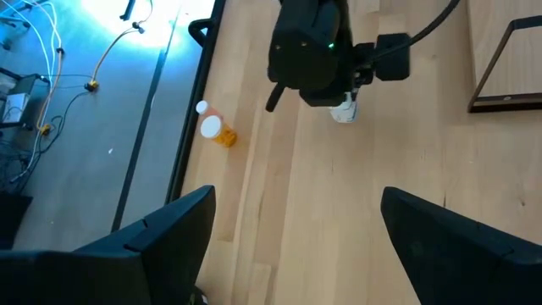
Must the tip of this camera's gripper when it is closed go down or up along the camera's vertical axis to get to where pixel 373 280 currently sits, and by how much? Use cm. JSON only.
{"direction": "down", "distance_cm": 16.2}

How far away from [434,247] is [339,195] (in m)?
0.381

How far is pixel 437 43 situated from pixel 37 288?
56.6 cm

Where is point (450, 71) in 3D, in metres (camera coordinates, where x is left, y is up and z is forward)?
(-0.287, 0.135, 0.439)

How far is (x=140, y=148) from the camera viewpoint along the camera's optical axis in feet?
6.344

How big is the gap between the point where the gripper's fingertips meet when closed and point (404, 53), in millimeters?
285

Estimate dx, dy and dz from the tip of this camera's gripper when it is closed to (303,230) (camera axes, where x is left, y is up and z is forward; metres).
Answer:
(-0.040, -0.105, 0.345)

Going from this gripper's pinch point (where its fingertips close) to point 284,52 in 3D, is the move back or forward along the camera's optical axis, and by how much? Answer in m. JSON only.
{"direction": "forward", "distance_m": 0.137}

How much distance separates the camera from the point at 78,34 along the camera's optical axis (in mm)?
2833

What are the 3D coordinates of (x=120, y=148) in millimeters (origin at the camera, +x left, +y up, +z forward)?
(1130, 48, 2014)

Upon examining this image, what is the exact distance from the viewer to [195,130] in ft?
2.027

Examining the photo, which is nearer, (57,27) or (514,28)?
(514,28)

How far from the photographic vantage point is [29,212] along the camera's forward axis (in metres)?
2.218

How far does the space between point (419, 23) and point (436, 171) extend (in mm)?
274

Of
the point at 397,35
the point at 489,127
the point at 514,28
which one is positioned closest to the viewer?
the point at 514,28

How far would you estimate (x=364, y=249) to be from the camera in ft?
1.342

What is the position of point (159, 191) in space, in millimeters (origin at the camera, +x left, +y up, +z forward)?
(726, -234, 1743)

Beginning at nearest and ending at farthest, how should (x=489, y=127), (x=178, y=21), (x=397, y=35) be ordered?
(x=397, y=35) < (x=489, y=127) < (x=178, y=21)

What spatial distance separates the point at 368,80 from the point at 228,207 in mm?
336

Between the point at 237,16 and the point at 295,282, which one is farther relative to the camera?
the point at 237,16

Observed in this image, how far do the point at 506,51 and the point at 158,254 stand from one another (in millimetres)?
495

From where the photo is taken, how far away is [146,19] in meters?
2.424

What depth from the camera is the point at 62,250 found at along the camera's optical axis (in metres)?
1.925

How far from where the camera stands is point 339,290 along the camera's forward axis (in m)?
0.406

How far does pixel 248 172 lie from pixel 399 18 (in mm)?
404

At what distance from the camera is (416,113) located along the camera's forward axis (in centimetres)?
44.0

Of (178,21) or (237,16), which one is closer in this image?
(237,16)
